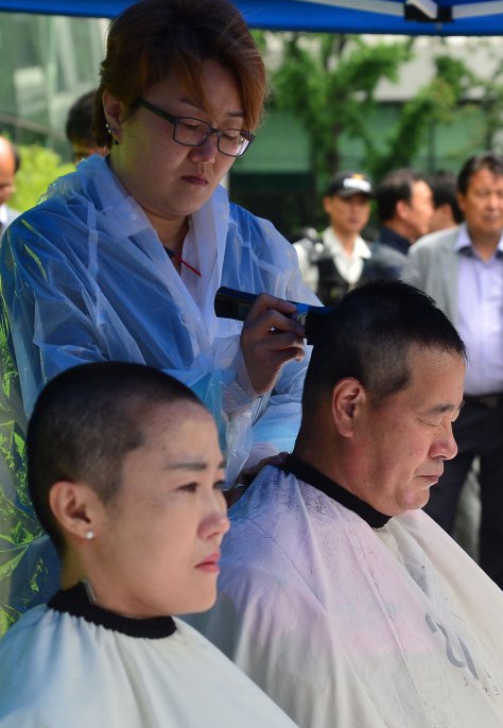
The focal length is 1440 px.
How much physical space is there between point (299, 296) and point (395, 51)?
22.3 m

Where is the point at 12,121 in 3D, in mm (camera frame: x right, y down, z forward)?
(-2596, -2630, 15651)

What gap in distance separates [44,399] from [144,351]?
0.66 m

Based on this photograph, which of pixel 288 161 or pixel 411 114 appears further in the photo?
pixel 288 161

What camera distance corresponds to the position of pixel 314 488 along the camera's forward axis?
8.74ft

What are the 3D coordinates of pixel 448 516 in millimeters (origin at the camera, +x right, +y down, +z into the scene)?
(799, 618, 5830)

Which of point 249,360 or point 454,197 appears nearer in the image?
point 249,360

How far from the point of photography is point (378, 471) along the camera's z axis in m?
2.61

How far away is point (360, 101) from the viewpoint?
89.9 ft

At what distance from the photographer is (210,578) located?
2044 millimetres

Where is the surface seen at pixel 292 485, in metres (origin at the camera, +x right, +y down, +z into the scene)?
(0.08, 0.22, 2.66)

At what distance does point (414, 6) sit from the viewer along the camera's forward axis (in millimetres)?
4299

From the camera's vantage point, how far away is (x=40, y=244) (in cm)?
269

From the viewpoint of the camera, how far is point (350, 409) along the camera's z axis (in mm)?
2596

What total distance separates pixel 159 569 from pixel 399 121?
25657 millimetres

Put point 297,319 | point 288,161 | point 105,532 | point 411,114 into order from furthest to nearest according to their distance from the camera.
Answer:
1. point 288,161
2. point 411,114
3. point 297,319
4. point 105,532

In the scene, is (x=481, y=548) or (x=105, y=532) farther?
(x=481, y=548)

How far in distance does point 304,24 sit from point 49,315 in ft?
7.85

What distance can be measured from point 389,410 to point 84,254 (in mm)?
651

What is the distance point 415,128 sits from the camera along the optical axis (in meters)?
26.6

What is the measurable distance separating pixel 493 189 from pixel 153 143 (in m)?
3.60

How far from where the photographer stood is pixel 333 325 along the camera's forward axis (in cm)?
263

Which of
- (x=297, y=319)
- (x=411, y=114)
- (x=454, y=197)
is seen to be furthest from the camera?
(x=411, y=114)
